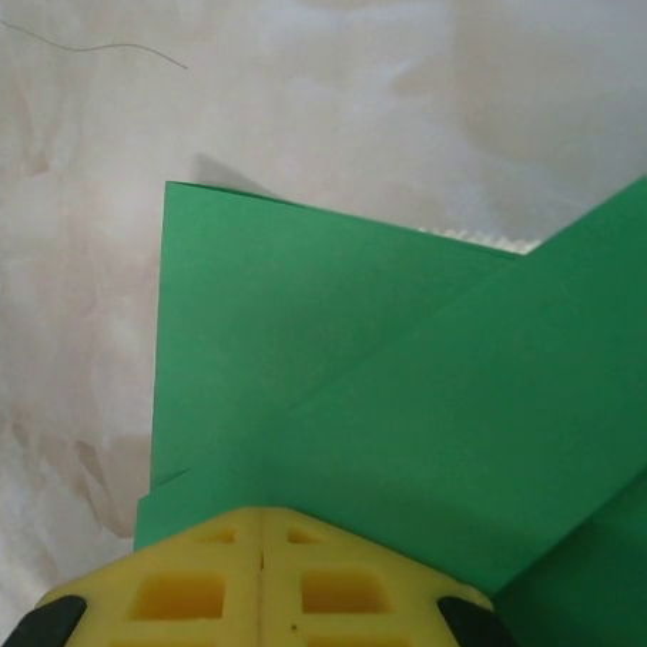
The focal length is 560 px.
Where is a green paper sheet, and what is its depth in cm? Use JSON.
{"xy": [472, 485], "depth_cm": 6.7}
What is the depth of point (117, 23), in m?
0.105
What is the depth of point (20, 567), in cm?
17.4
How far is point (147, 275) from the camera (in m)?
0.109
